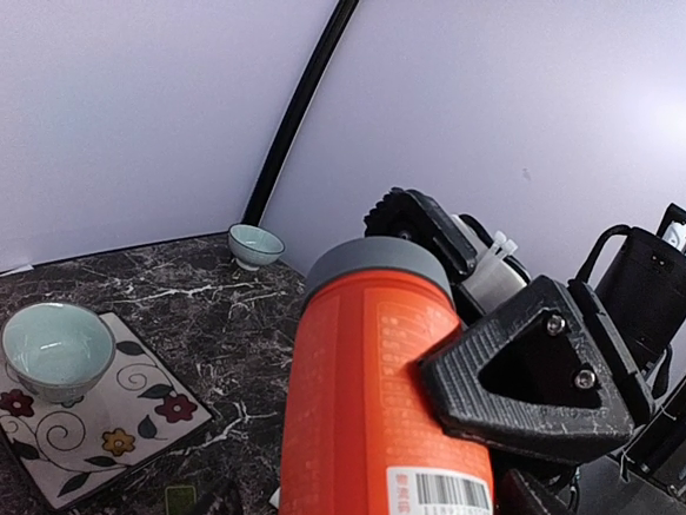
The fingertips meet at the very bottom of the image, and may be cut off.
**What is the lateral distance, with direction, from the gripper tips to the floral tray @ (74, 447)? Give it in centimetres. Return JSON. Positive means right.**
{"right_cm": -26.9}

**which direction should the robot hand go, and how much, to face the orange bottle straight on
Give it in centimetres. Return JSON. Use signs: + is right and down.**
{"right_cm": 0.0, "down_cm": -2.4}

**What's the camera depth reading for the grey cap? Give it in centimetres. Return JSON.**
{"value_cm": 12.2}

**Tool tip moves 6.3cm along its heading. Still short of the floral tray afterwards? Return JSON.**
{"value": true}

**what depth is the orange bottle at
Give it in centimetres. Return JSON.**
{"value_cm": 6.9}

